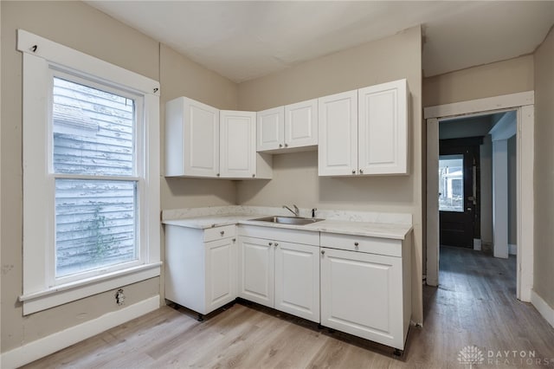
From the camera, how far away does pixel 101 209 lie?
86.7 inches

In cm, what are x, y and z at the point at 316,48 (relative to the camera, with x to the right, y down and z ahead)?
(42, -145, 270)

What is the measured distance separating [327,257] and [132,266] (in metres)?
1.80

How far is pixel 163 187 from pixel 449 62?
3506mm

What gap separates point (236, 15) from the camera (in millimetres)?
2197

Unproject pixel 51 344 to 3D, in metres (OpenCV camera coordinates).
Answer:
(-1.64, 1.16, 1.83)

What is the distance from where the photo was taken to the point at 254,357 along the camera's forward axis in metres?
1.81

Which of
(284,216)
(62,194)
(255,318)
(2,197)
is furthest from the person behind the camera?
(284,216)

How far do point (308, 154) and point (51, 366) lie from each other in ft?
9.03

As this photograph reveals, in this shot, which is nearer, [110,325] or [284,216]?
[110,325]

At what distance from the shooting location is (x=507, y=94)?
2.80 meters

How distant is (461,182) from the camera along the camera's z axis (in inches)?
203

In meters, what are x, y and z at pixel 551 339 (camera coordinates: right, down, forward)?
(2.19, 1.23, 2.01)

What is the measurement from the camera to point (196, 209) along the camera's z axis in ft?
9.82

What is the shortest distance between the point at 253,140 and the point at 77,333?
2339mm

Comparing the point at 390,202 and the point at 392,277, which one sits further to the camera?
the point at 390,202

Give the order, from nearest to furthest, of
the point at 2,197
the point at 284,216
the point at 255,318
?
1. the point at 2,197
2. the point at 255,318
3. the point at 284,216

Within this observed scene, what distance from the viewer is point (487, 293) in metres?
2.90

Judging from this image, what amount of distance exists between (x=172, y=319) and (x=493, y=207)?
214 inches

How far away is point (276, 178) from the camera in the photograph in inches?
126

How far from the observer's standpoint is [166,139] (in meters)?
2.62

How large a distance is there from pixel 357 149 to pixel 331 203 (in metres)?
0.73

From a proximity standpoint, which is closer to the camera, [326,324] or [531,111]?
[326,324]
